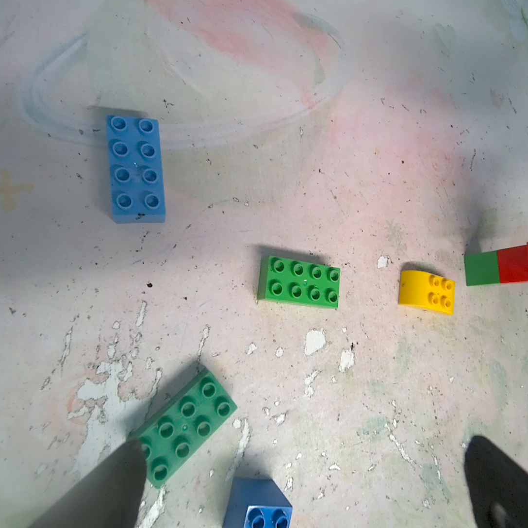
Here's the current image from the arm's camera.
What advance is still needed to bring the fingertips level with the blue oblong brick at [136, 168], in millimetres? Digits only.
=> 155
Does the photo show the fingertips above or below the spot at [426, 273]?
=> below
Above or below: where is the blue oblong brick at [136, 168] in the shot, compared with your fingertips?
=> above
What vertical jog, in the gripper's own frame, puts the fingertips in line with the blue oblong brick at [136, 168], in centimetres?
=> up: 3.9
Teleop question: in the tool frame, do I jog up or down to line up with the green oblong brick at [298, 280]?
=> down
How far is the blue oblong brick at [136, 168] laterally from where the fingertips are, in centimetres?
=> left: 11.1
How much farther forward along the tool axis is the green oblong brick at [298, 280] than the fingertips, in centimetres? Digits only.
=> 15.7
